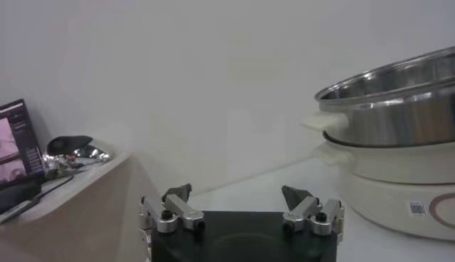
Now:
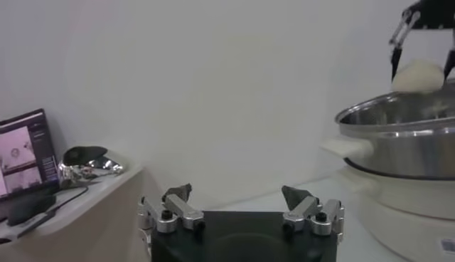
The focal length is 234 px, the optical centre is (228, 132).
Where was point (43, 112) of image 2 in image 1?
[23, 103]
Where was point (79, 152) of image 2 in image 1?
[63, 141]
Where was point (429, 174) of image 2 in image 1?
[399, 142]
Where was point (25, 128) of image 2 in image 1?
[5, 120]
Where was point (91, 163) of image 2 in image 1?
[76, 152]
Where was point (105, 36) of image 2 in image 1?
[84, 22]
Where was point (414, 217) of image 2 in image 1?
[387, 185]
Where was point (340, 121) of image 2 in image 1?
[320, 98]
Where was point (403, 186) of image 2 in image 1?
[377, 156]
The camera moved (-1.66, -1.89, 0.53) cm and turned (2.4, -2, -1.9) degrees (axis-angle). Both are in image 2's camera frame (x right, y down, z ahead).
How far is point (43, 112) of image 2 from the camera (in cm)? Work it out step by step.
Same point in image 1: (23, 103)
Lens distortion: small
Corrected for the turn = (23, 103) rotated by (-2.4, 2, 1.9) degrees = (39, 107)
Disparity in y = 107 - 112 = -5 px, too small to triangulate
Estimated depth ≈ 72.6 cm
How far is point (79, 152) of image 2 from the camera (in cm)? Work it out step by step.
Same point in image 1: (63, 141)
Lens distortion: small
Corrected for the turn = (63, 141) rotated by (-2.4, 2, 1.9) degrees = (74, 145)
Disparity in y = 145 - 152 = -7 px, too small to triangulate
Estimated depth ≈ 68.0 cm
